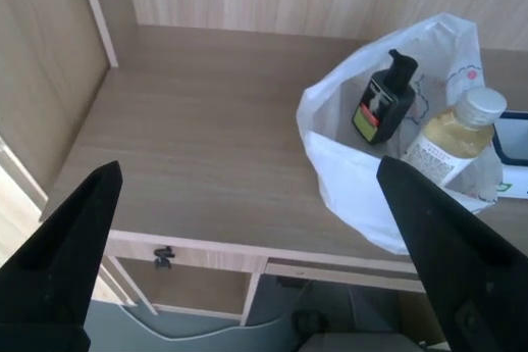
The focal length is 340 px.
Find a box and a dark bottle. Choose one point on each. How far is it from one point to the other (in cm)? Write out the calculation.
Box: at (519, 126), depth ~ 47.0 cm
Dark bottle: at (387, 97), depth ~ 46.2 cm
Offset in the image plane ~ 19.4 cm
Depth offset = 47.0 - 46.2 = 0.8 cm
Distance = sqrt(offset in the image plane**2 + depth offset**2) = sqrt(19.4**2 + 0.8**2) = 19.4 cm
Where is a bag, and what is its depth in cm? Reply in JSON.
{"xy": [437, 41], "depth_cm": 48.4}
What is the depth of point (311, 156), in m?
0.41
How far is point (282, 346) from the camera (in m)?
1.01
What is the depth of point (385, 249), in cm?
42.2
